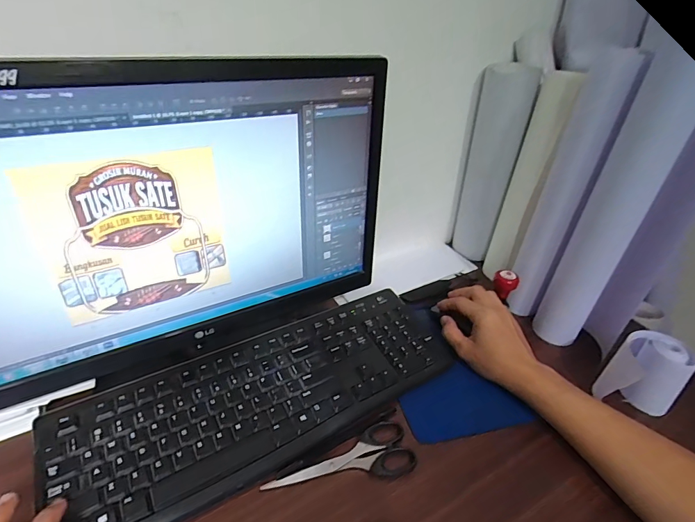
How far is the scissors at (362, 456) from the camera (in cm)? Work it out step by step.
Opposite edges: (260, 491), (396, 423)
Real size parallel to the image plane ≈ 15.3 cm
Size in the image = √((396 − 260)² + (491 − 423)²) = 152 px
Focal length ≈ 390 px
Depth = focal length × real size ÷ size in the image = 390 × 15.3 ÷ 152 = 39.3 cm
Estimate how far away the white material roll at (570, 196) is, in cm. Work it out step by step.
Opposite edges: (630, 48), (510, 309)
Real size parallel to the image plane ≈ 37.5 cm
Size in the image = √((630 − 510)² + (309 − 48)²) = 287 px
Depth = focal length × real size ÷ size in the image = 390 × 37.5 ÷ 287 = 51.0 cm
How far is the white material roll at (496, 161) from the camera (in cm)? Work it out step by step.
Opposite edges: (516, 62), (466, 258)
Real size parallel to the image plane ≈ 33.4 cm
Size in the image = √((516 − 466)² + (258 − 62)²) = 202 px
Depth = focal length × real size ÷ size in the image = 390 × 33.4 ÷ 202 = 64.5 cm
